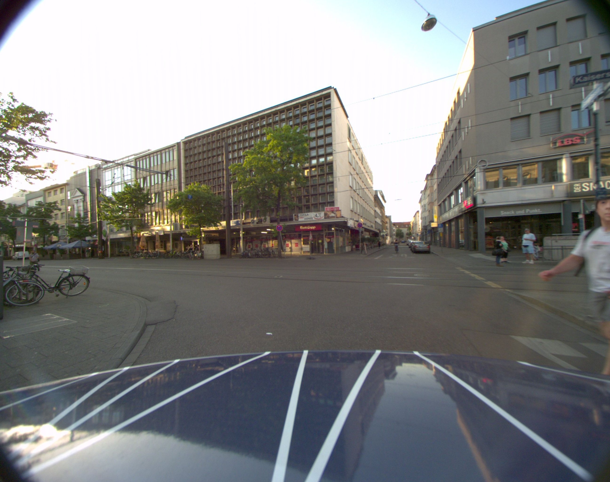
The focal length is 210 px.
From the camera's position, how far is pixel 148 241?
3642cm

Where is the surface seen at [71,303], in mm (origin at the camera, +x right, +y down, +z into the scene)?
(-7433, 1913, 6783)

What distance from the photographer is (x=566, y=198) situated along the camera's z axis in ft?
51.1

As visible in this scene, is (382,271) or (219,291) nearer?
(219,291)

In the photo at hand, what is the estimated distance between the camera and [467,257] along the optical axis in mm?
17180

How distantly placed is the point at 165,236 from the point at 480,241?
134 feet

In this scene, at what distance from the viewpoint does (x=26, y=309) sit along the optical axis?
19.3 feet

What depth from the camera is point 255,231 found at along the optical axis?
3208 centimetres

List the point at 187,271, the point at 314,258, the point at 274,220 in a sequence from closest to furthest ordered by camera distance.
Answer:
the point at 187,271, the point at 314,258, the point at 274,220

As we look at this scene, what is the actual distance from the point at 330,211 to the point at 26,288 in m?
19.6

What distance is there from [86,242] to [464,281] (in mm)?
56787

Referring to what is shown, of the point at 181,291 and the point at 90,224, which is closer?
the point at 181,291

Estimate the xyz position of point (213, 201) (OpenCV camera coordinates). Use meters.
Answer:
(-10.40, -4.64, 23.97)

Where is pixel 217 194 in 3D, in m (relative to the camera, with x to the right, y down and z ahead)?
(-12.21, -6.77, 29.60)

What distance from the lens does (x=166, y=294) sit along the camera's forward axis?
7.89 m

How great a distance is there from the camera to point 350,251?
30.0 m

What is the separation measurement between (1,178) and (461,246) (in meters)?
39.4

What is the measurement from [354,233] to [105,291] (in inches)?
1156

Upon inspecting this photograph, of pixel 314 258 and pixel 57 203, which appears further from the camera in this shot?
pixel 57 203

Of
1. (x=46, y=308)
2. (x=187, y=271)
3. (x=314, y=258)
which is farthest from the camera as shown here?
(x=314, y=258)

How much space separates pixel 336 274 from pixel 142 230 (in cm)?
3332

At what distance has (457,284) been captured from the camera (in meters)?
7.99

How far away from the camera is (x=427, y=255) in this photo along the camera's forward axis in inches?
876
